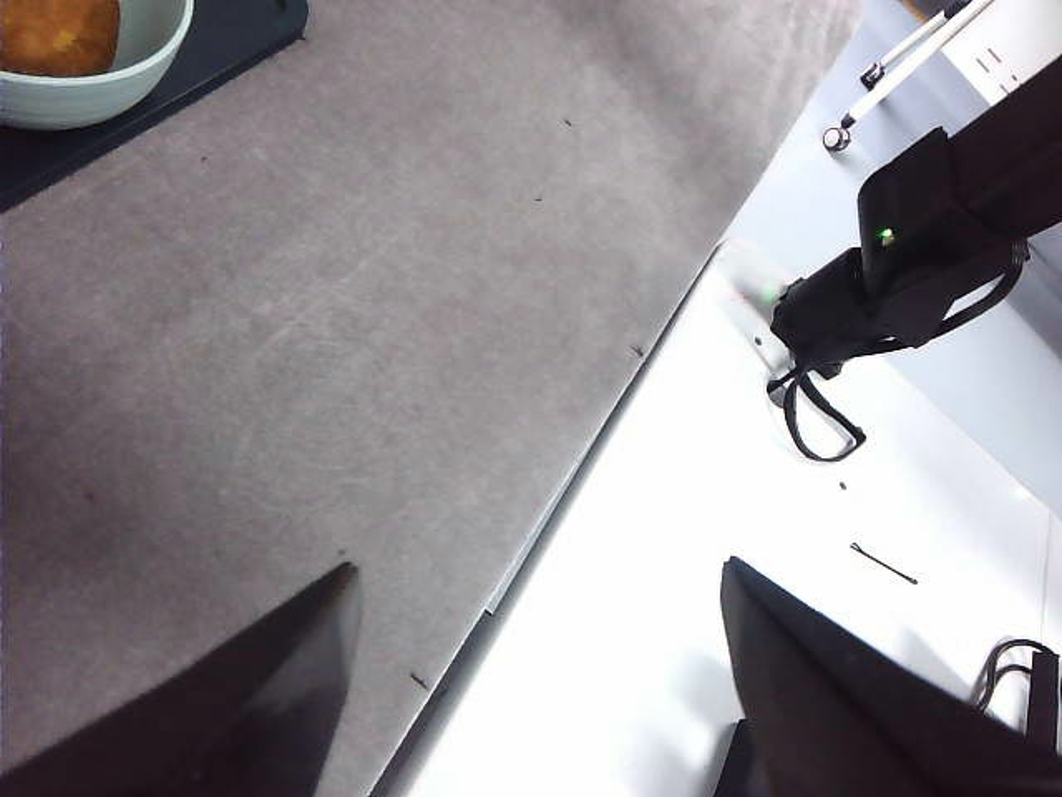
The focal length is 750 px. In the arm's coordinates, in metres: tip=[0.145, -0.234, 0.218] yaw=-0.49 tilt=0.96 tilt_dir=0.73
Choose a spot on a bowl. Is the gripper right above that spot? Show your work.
Bowl: pixel (35, 103)
Spot straight below the gripper: (312, 723)
Offset right in the image ≈ -0.142 m
Offset up in the image ≈ 0.202 m
Image right, in the arm's axes = (cos(yaw), sin(yaw)) = (cos(-0.49), sin(-0.49)) = (0.882, -0.471)
Image up, in the arm's axes = (-sin(yaw), cos(yaw)) = (0.471, 0.882)
Move = offset right · image right + offset up · image up = -0.142 · (0.882, -0.471) + 0.202 · (0.471, 0.882) = (-0.030, 0.245) m
New position = tip + move = (0.145, -0.234) + (-0.030, 0.245) = (0.115, 0.011) m
Distance to move = √((-0.030)² + 0.245²) = 0.247 m
Lined up (within 0.02 m)? 0.247 ≥ 0.02, so no
